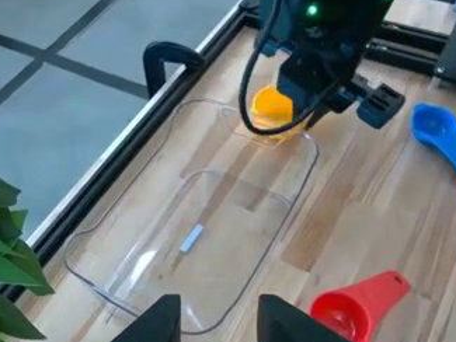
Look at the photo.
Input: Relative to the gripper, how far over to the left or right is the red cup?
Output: Roughly 0.160 meters to the right.
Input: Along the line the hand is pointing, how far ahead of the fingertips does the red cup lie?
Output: Close to 0.315 meters.
